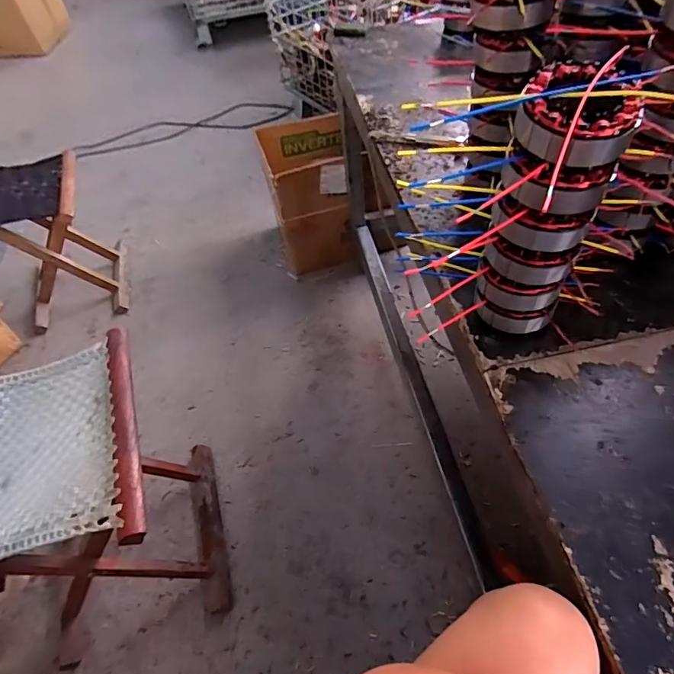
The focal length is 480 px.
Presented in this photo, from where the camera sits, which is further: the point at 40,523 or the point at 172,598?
the point at 172,598

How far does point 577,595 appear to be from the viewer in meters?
0.350

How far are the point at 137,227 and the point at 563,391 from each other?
1.601 meters

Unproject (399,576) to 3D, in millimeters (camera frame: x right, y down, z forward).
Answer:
(123, 465, 865)

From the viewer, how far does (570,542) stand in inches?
14.50

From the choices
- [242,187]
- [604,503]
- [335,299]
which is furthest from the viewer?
[242,187]

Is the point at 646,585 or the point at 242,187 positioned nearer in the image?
the point at 646,585

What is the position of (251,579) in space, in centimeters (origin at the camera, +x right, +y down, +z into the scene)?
(-16.8, 48.4, 90.7)

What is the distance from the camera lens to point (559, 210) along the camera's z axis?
15.60 inches

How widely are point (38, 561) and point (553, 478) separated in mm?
745

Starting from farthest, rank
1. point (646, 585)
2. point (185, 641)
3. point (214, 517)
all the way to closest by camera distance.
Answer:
point (214, 517) → point (185, 641) → point (646, 585)

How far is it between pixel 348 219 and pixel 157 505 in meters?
0.878

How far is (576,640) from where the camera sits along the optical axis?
0.281 m

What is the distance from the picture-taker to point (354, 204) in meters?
1.294

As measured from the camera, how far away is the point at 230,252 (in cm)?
156.2

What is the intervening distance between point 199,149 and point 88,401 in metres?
1.507

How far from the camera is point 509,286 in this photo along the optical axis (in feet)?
1.547

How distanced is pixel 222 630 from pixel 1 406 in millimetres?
538

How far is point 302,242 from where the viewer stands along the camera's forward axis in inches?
53.80

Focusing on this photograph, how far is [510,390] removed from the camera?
0.473 m

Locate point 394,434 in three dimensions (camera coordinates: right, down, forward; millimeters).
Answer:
(136, 230, 1080)

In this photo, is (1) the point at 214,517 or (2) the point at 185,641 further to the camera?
(1) the point at 214,517

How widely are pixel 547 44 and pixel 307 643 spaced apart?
953 millimetres
